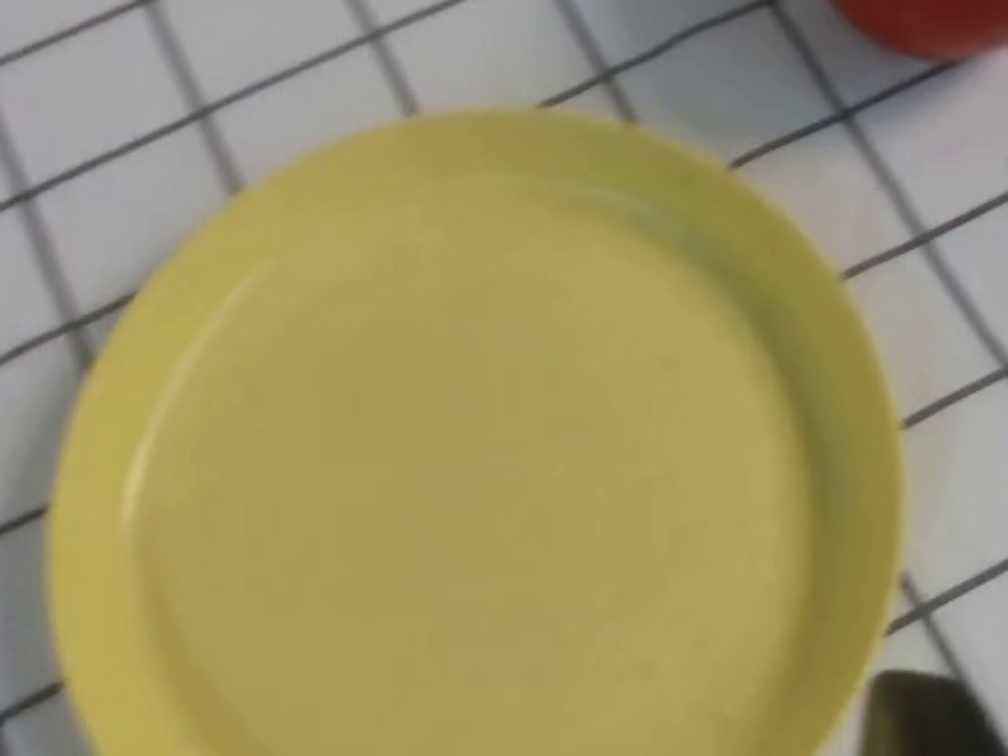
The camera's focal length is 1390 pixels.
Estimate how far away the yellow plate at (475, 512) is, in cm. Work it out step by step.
Real size ≈ 19.4 cm
Edge pixels: (97, 750), (852, 309)
Size in the image = √((852 - 97)² + (750 - 309)²) = 874 px
Distance = focal length × real size / size in the image = 1390 × 19.4 / 874 = 30.9 cm
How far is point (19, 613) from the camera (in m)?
0.328
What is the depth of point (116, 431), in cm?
32.5
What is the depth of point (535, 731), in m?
0.310
